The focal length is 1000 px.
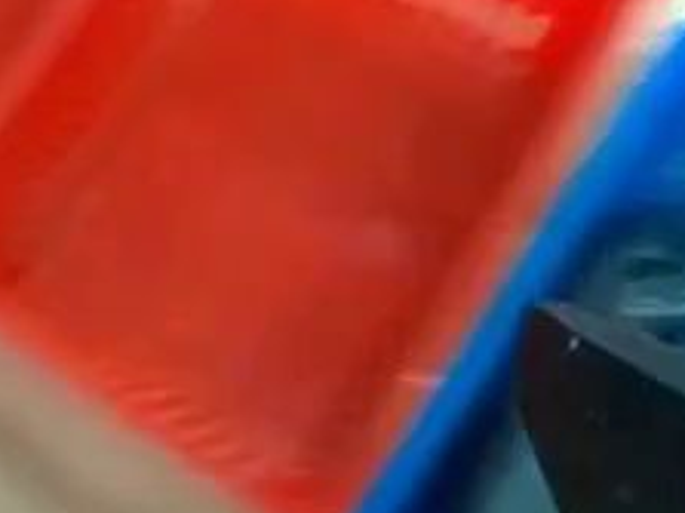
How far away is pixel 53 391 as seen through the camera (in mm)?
264

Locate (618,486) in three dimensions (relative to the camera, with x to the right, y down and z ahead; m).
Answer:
(0.025, 0.022, 0.104)

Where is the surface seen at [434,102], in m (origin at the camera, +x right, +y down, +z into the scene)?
(0.024, -0.043, 0.286)

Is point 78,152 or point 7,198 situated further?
point 78,152

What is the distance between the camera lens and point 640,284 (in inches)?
8.93

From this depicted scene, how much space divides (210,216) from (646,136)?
0.111 meters

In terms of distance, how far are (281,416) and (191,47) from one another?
10.7 cm

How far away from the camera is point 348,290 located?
272mm

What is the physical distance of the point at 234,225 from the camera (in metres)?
0.276

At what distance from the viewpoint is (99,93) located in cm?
26.8

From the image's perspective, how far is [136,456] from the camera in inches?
10.26

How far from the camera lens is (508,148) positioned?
28.2 cm

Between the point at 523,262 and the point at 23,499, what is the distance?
0.140 metres

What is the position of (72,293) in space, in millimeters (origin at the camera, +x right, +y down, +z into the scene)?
(-74, 10, 268)

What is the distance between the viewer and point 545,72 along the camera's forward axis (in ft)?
0.924

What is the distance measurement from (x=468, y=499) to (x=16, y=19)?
18.5 cm

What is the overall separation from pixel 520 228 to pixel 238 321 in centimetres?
8.3

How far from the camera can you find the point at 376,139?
28.3cm

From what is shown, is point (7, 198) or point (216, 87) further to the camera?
point (216, 87)

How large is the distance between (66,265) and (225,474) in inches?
3.63
